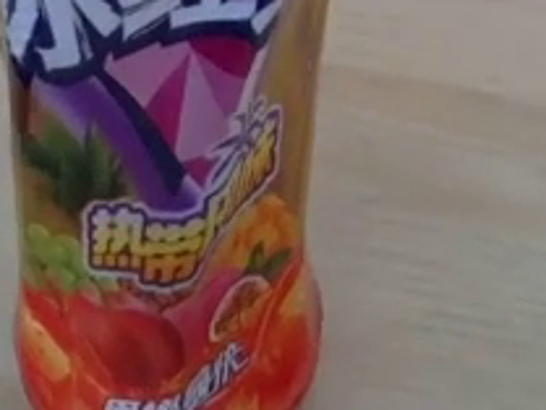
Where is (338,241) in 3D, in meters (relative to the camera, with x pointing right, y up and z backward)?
(0.017, -0.010, -0.224)

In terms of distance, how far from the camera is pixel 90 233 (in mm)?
127

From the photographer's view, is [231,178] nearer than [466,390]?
Yes

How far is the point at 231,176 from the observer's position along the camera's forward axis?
0.121m

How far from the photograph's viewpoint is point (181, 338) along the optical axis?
0.138 metres

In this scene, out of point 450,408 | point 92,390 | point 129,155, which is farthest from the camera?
point 450,408

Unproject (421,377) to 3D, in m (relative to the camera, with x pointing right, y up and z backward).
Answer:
(0.034, -0.039, -0.196)

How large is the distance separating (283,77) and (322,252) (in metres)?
0.111

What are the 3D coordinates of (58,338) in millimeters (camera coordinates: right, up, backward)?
(-37, -23, -148)

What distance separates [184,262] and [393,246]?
4.24 inches

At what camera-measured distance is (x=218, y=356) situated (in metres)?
0.148

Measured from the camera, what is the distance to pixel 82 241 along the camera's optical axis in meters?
0.129

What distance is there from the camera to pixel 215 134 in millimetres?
113

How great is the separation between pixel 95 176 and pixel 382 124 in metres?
0.155

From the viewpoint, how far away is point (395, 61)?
0.931ft

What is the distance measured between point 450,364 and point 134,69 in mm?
124

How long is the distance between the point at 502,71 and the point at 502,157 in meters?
0.044

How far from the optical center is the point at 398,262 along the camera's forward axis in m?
0.220

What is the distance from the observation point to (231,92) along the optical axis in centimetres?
10.9

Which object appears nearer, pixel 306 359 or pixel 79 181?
pixel 79 181

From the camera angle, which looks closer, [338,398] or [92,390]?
[92,390]

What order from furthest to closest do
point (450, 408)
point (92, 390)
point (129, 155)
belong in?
point (450, 408) > point (92, 390) > point (129, 155)

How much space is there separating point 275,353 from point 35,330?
4.4 centimetres
